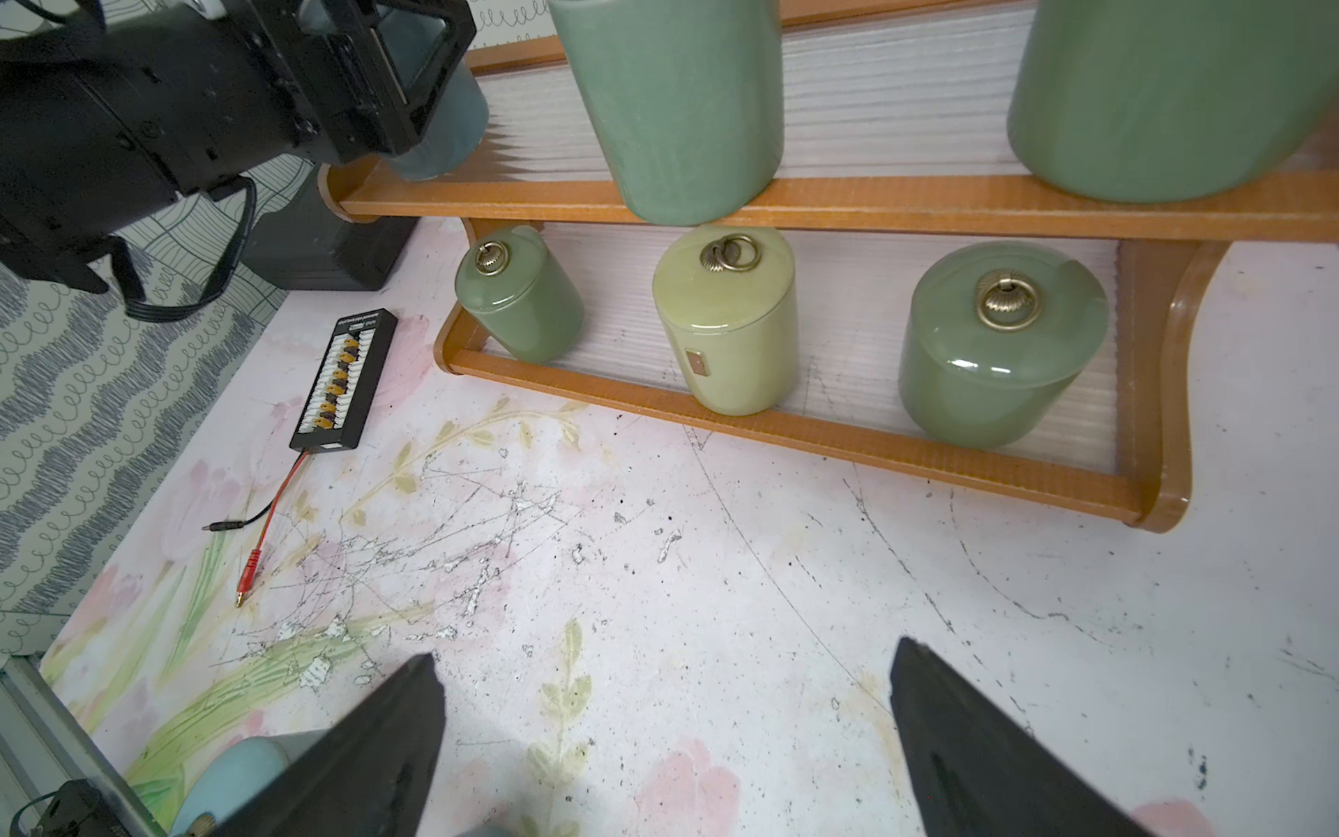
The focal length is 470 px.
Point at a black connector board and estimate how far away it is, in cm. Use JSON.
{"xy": [344, 381], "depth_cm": 46.6}
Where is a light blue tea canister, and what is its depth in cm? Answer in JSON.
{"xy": [452, 123], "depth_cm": 28.1}
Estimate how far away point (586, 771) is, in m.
0.274
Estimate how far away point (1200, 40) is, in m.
0.111
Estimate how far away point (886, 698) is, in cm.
24.4
